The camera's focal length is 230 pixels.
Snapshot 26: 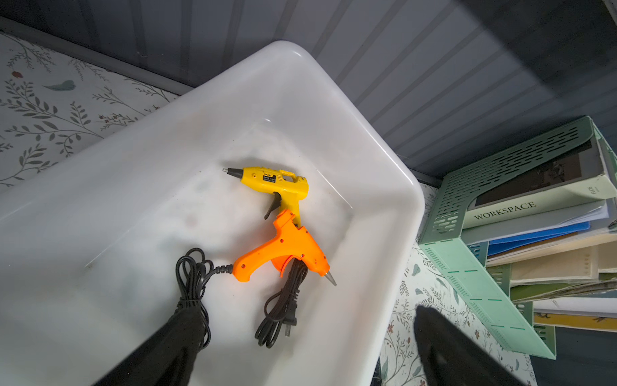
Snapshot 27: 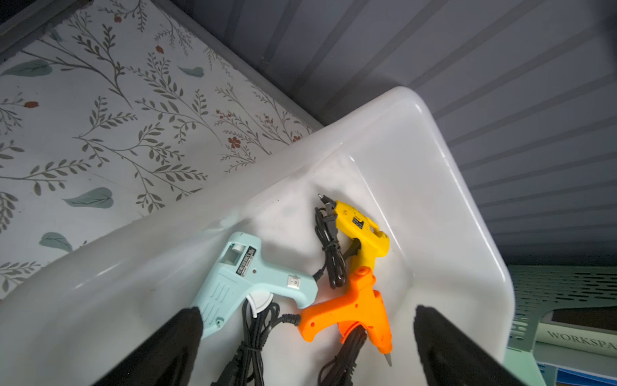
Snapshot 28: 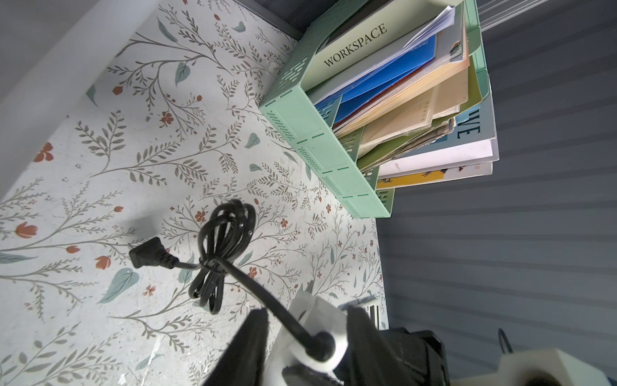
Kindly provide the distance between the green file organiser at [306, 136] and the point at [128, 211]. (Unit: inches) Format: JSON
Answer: {"value_in": 10.0}
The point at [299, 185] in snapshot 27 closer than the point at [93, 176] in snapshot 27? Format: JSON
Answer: {"value": false}
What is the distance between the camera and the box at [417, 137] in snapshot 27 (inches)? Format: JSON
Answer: {"value_in": 11.3}
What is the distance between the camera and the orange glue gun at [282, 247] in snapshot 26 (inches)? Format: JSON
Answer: {"value_in": 11.9}
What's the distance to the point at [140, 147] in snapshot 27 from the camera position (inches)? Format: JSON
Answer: {"value_in": 8.8}
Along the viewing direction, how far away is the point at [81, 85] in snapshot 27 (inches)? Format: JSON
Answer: {"value_in": 8.2}
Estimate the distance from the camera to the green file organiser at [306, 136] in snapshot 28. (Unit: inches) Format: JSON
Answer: {"value_in": 14.6}
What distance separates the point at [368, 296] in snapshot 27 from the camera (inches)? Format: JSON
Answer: {"value_in": 10.8}
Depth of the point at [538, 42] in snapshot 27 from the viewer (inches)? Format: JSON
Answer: {"value_in": 8.7}
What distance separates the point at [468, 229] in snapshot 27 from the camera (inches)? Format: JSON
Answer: {"value_in": 12.4}
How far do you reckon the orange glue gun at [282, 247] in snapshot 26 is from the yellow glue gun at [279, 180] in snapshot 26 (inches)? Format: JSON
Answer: {"value_in": 3.7}
